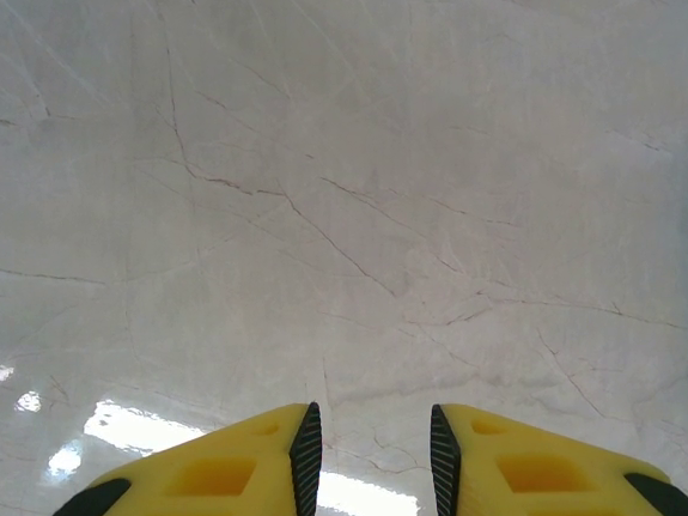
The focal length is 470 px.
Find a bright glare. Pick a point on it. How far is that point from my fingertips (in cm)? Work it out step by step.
Where the fingertips would meet: pixel (375, 428), depth ≈ 9.3 cm
Bright glare: pixel (145, 433), depth ≈ 17.3 cm
Forward = object depth − fingertip depth = 17.3 − 9.3 = 8.0 cm
Right of the fingertips ≈ -8.4 cm
Down from the fingertips ≈ 3.3 cm
Distance = √(forward² + right² + down²) = √(8.0² + (-8.4)² + 3.3²) = 12.1 cm
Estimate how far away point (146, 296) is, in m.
0.169
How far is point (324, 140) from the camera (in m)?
0.181
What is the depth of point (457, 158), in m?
0.196
